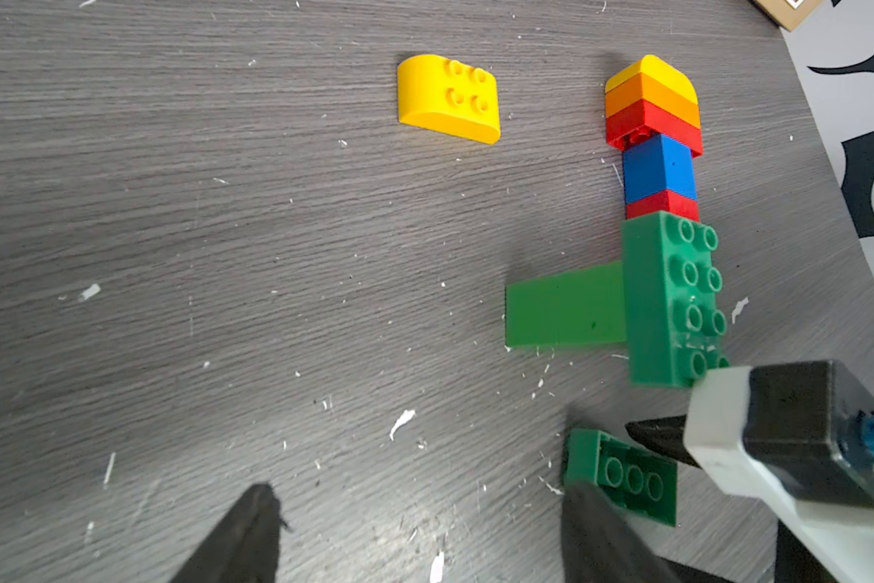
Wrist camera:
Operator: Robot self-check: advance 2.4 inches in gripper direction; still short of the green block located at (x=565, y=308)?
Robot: Yes
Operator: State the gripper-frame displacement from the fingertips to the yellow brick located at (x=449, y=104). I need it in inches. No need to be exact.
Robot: 1 right; 1 up; 7 forward
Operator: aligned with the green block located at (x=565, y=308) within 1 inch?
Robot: No
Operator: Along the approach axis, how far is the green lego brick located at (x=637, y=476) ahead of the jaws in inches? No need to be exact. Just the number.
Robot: 4
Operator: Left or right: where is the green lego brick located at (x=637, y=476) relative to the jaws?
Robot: right
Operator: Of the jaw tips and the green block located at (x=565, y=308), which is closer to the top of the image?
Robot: The green block located at (x=565, y=308)
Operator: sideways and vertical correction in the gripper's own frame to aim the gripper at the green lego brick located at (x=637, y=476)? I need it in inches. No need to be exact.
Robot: 5 right; 5 down
